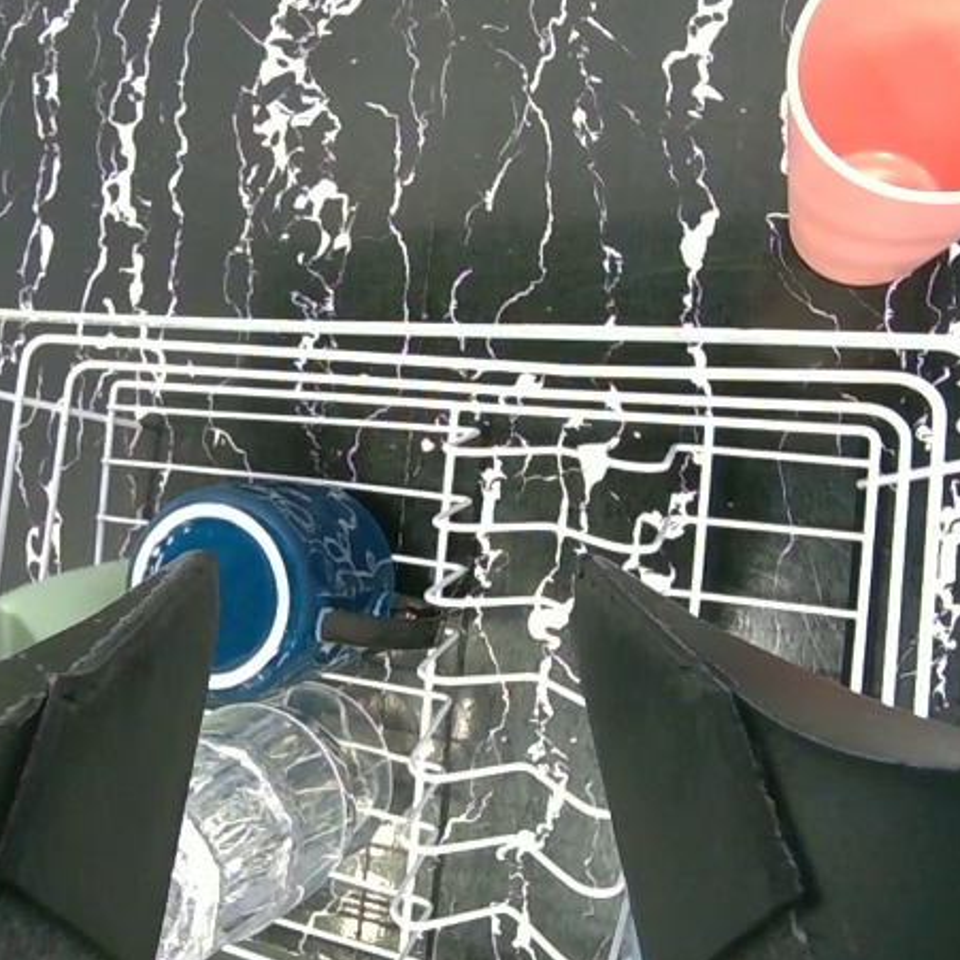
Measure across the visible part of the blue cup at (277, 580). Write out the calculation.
Actual size ≈ 7.6 cm
Endpoints: (250, 486), (306, 676)
Apparent size = √((306 − 250)² + (676 − 486)²) = 198 px
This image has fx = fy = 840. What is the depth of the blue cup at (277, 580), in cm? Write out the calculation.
Distance from the camera = focal length × actual size / apparent size = 840 × 7.6 / 198 = 32.2 cm
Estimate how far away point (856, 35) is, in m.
0.273
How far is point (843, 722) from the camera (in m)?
0.075
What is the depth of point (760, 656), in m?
0.096
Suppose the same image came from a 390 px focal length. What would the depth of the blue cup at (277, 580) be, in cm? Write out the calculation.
Distance from the camera = focal length × actual size / apparent size = 390 × 7.6 / 198 = 15.0 cm
